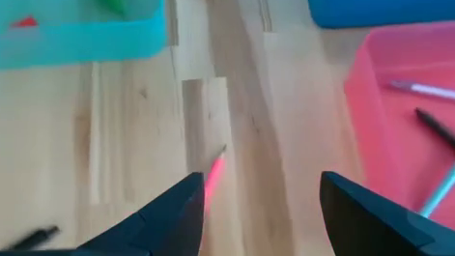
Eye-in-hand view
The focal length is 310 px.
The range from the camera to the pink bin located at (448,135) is 30.1 cm.
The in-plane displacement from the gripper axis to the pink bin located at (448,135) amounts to 19.4 cm right and 5.4 cm down.
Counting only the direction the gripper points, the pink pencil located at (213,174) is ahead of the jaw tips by 15.6 cm.
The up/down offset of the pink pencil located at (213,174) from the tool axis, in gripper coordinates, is 8.0 cm down.
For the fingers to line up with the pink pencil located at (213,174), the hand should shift 3.3 cm left.
